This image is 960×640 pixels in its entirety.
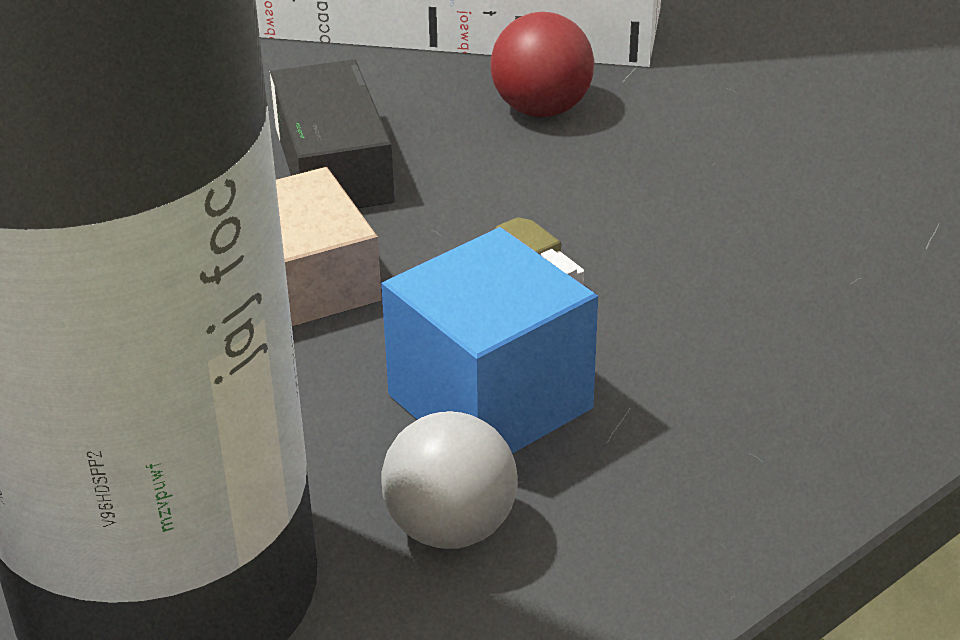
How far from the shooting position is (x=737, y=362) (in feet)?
1.751

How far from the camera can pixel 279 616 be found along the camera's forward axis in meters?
0.433

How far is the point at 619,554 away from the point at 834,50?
0.324 meters

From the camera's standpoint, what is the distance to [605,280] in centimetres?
57.1

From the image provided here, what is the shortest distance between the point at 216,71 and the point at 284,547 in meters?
0.146

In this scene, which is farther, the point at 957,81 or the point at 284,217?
the point at 957,81

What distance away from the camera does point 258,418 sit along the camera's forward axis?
0.390 metres

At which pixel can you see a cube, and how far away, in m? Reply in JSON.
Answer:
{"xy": [492, 338], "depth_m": 0.469}

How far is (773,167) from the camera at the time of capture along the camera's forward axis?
2.060 feet

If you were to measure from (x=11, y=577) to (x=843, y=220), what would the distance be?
0.336m

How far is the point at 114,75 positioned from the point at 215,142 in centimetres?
3.2

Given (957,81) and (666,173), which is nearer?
(666,173)

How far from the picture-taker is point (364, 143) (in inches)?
23.35

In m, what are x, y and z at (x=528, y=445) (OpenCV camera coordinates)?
(0.015, 0.040, 0.503)

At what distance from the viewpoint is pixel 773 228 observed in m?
0.595

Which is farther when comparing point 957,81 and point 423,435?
point 957,81

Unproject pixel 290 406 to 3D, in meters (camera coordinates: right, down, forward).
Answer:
(-0.049, 0.022, 0.408)

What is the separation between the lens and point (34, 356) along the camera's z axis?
1.151 feet
